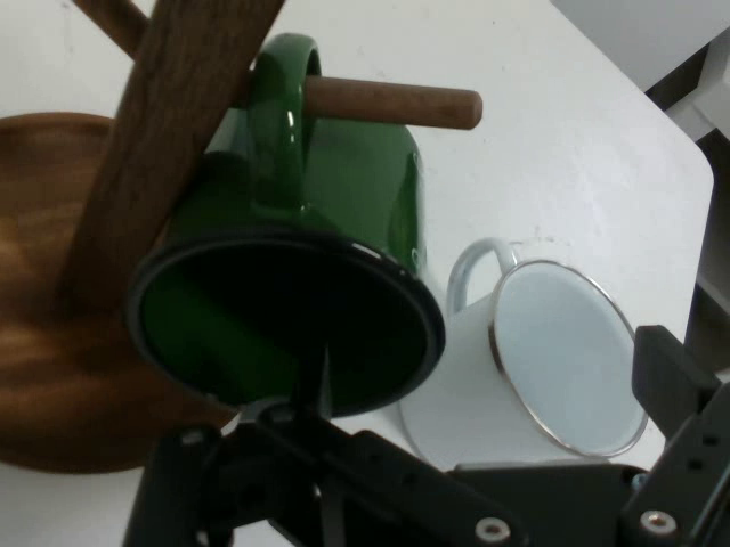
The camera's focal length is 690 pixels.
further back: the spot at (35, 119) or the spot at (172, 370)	spot at (35, 119)
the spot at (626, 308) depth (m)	0.444
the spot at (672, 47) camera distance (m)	0.875
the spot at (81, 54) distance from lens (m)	0.309
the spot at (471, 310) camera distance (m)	0.295
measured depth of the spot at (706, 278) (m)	1.208
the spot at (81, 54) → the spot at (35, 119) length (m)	0.056
